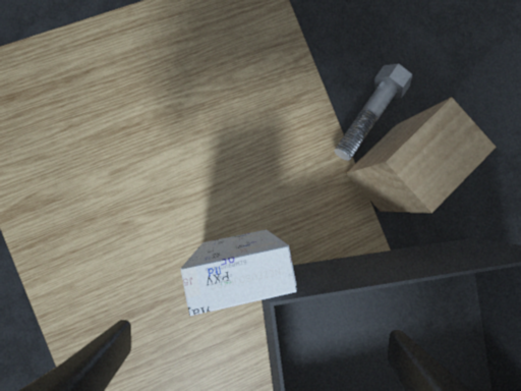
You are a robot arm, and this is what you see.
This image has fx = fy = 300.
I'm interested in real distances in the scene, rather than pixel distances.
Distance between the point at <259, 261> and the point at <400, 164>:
11.6 cm
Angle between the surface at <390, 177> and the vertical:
0°
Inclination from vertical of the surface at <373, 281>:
2°
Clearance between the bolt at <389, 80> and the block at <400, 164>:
0.9 cm
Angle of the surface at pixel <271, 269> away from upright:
90°
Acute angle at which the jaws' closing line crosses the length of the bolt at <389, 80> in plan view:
56°
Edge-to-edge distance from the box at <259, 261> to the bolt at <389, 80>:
8.8 cm
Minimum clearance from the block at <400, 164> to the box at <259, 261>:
8.6 cm
